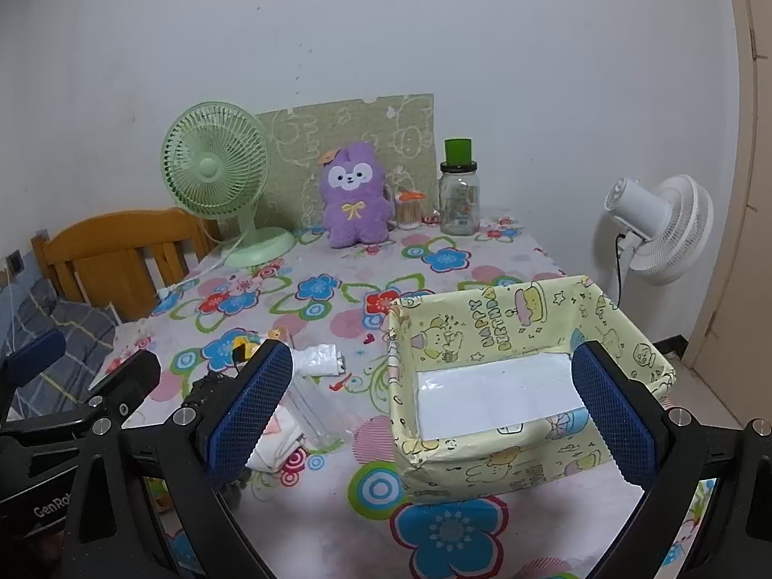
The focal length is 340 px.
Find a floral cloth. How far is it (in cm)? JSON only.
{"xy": [337, 517], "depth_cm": 19.3}
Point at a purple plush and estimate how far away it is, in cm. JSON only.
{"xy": [358, 210], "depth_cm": 64.7}
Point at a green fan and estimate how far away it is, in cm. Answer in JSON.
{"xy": [214, 153], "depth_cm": 47.6}
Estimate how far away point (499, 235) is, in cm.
67.1
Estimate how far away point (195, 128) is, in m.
0.456
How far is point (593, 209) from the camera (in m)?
0.855
